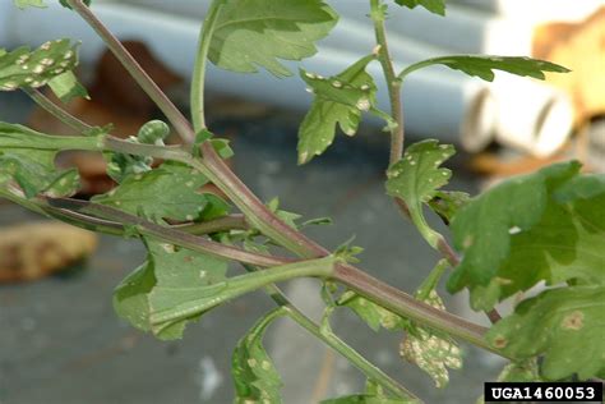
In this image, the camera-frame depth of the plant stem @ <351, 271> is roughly 44cm.
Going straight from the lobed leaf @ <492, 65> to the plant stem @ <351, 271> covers 8cm.
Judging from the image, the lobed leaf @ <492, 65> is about 5cm long.
